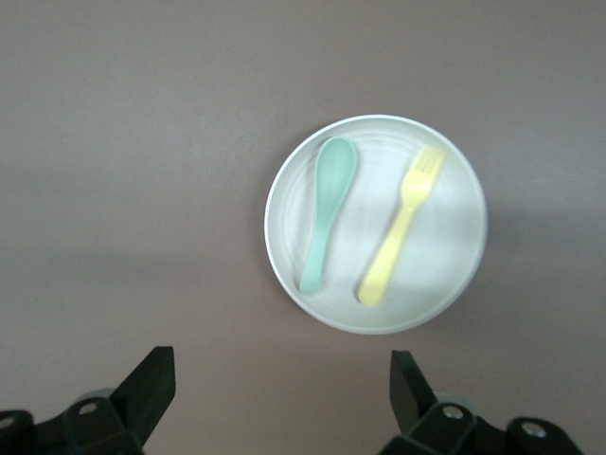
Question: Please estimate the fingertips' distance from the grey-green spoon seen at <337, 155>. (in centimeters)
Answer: approx. 21.9 cm

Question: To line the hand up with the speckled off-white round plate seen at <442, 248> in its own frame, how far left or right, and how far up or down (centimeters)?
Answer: 14.2 cm right, then 2.9 cm up

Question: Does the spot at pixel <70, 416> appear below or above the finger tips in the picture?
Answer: below

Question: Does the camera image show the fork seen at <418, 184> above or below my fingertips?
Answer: above

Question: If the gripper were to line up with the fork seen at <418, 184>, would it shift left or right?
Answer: right

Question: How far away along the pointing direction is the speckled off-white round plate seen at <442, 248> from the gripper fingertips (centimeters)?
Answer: approx. 19.4 cm

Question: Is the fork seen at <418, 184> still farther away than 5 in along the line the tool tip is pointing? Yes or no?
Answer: yes

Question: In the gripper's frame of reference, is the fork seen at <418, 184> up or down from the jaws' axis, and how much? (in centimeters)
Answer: 9.0 cm up

